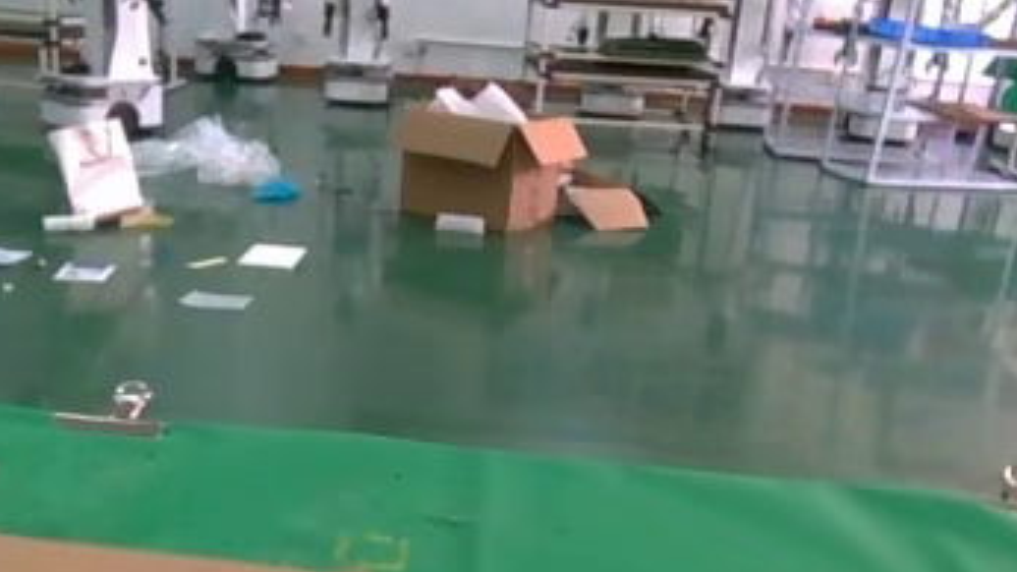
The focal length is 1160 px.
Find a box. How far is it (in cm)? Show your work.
Pixel: (484, 169)
Opposite edges: (405, 164), (557, 178)
Size in the image = √((557 - 405)² + (178 - 164)²) = 153 px
Actual size ≈ 55.1 cm
Depth = focal length × actual size / size in the image = 1160 × 55.1 / 153 = 417.8 cm
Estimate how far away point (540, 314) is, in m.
3.400
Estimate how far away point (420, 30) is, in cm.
578.1
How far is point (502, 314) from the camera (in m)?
3.379
